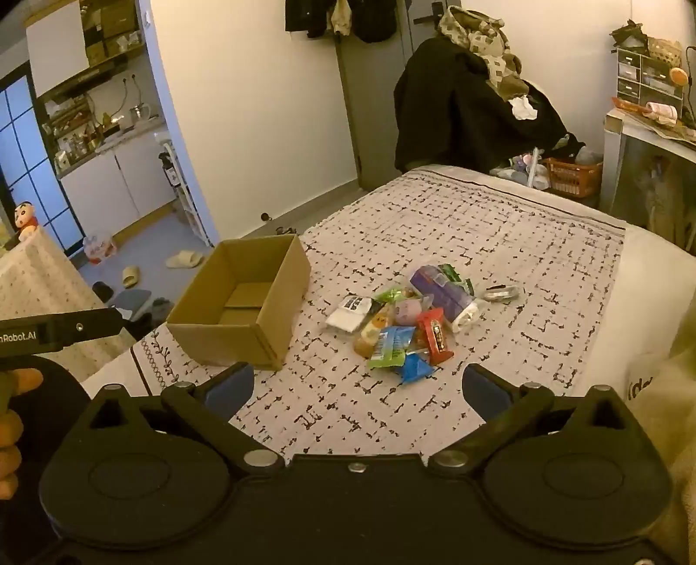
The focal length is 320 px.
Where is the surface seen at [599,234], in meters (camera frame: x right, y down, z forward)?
(0.481, -0.103, 0.508)

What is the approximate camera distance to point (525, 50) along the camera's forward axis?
81.3 centimetres

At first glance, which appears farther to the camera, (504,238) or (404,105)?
(404,105)

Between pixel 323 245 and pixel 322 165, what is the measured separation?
126.4cm

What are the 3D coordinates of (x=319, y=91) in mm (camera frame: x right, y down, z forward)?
(-206, -1053, 1523)

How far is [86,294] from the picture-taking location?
651mm

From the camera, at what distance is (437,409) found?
0.33m

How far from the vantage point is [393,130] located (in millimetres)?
1552

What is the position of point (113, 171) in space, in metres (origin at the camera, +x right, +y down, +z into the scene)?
(-1.868, -0.881, 1.852)

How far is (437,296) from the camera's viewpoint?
0.42 meters

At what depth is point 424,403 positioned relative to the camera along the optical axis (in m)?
0.34

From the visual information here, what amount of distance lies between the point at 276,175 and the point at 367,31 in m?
0.87

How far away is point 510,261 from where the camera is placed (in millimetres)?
512

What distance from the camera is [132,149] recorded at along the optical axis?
6.189 ft

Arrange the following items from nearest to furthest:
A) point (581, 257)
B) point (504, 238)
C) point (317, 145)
point (581, 257) < point (504, 238) < point (317, 145)

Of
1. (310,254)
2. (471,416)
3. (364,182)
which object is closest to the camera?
(471,416)

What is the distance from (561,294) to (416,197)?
0.42 meters

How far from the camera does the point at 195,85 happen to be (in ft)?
3.60

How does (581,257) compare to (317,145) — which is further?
(317,145)

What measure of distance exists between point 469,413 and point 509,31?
1248 millimetres

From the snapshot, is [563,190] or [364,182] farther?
[364,182]

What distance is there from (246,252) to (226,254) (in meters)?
0.04

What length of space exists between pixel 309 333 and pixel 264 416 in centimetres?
14.8
